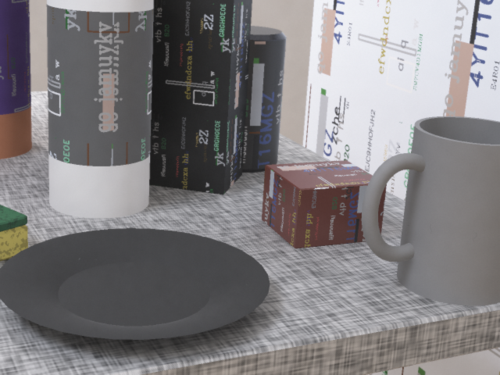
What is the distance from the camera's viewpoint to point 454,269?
0.527 meters

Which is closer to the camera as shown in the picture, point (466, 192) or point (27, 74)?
point (466, 192)

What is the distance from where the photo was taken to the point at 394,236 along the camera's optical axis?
2.104 feet

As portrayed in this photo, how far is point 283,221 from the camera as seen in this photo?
0.620 metres

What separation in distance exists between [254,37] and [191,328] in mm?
346

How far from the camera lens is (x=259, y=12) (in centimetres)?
296.3

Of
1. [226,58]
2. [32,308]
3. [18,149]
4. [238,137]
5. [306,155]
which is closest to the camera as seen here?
[32,308]

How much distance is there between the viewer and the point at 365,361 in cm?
49.9

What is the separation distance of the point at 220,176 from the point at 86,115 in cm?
13.5

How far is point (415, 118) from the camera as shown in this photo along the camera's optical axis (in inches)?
39.27

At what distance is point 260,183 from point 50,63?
212 mm

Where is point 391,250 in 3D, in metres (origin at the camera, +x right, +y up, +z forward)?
(0.087, -0.039, 0.536)

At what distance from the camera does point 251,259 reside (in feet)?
1.790

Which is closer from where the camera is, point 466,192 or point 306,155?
point 466,192

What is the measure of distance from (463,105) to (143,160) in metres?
0.411

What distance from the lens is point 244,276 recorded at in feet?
1.727

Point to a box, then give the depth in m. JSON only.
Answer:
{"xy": [316, 202], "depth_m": 0.600}

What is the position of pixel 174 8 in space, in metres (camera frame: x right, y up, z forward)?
(-0.058, 0.138, 0.675)
